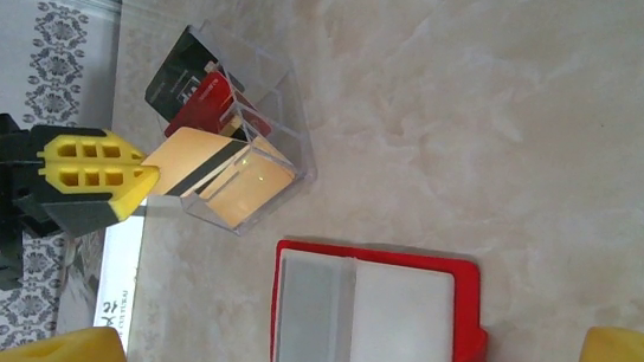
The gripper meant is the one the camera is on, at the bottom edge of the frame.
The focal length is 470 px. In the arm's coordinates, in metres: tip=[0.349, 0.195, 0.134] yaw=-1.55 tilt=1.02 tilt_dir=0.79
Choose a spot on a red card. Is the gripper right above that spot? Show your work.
Red card: at (204, 111)
Spot straight below the gripper: (598, 313)
Offset right in the image ≈ -0.230 m
Offset up in the image ≈ 0.129 m
Image right, in the arm's axes = (cos(yaw), sin(yaw)) = (cos(-1.55), sin(-1.55)) = (0.021, -1.000)
Image up, in the arm's axes = (-sin(yaw), cos(yaw)) = (1.000, 0.021)
Move = offset right × image right + offset up × image up = -0.230 × (0.021, -1.000) + 0.129 × (1.000, 0.021) = (0.124, 0.233) m
Goal = tip + move = (0.349, 0.195) + (0.124, 0.233) = (0.473, 0.428) m
Distance to move = √(0.124² + 0.233²) = 0.264 m
Lined up (within 0.02 m)? 0.264 ≥ 0.02, so no
